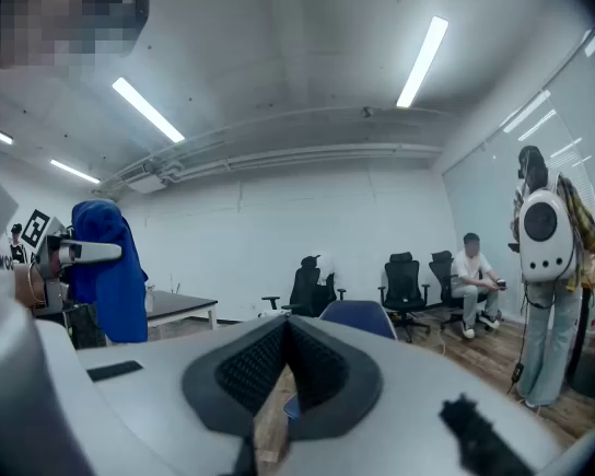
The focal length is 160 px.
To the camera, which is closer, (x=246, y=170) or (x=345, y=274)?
(x=345, y=274)

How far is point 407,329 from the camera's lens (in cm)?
171.3

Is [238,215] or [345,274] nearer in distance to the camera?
[345,274]

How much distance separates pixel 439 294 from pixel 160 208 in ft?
20.032

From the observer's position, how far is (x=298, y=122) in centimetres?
256.8

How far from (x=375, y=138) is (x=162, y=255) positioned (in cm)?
512.0

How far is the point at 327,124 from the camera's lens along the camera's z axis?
2.765m

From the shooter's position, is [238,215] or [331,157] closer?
[331,157]

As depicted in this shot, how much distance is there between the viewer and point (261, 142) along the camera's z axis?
117.25 inches

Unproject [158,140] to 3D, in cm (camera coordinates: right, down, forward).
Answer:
(-267.7, -188.3, 228.3)

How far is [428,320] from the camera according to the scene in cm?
203.8

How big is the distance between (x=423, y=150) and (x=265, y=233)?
3245mm

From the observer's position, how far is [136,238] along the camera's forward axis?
3.070 metres

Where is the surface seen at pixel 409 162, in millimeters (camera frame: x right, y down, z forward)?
(2300, -1523, 2836)

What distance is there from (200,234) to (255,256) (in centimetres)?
124.2

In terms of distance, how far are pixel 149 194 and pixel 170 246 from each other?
1716mm

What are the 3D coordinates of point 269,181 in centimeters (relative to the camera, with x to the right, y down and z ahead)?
(-52.5, -108.1, 299.2)

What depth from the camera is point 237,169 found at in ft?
8.686

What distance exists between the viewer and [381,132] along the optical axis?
112.24 inches

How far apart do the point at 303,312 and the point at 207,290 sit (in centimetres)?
199.9

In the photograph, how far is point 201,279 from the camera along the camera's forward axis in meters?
2.795
